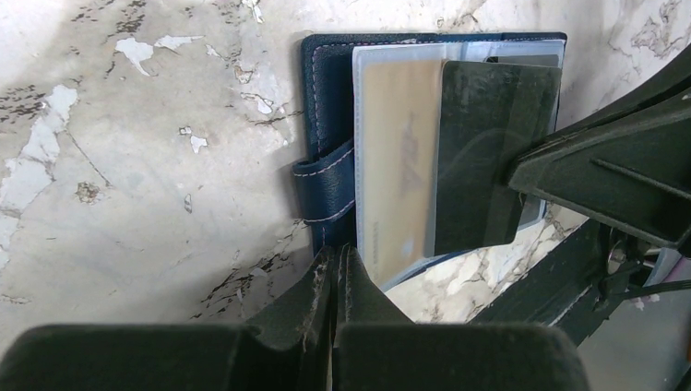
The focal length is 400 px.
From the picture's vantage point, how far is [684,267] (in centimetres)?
43.6

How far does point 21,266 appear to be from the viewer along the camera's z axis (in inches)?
3.98

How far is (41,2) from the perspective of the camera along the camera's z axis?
9.2 cm

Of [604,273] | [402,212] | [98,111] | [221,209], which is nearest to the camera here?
[98,111]

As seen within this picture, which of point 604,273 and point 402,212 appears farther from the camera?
point 604,273

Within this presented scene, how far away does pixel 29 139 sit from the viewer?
0.096 m

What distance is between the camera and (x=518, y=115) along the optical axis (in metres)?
0.169

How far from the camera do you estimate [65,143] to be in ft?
0.329

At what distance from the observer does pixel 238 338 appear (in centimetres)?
3.3

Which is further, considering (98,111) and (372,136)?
(372,136)

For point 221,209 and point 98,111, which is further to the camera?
point 221,209

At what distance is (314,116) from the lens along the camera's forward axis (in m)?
0.134

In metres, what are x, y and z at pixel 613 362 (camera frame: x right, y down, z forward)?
(0.280, 0.174, 0.398)

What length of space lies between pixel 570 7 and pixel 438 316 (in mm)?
177

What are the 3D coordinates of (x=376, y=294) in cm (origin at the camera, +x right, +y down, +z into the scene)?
(0.8, 2.4, 9.6)

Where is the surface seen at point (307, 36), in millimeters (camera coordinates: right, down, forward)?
(-12, -50, 128)

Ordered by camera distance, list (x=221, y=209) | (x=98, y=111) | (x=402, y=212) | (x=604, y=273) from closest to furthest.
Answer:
(x=98, y=111)
(x=221, y=209)
(x=402, y=212)
(x=604, y=273)

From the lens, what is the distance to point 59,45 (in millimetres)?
95

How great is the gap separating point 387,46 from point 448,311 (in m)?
0.143

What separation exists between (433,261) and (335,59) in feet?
0.338

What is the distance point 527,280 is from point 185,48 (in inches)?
9.35

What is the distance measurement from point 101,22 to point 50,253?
0.059 meters

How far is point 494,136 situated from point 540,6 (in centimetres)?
7.7
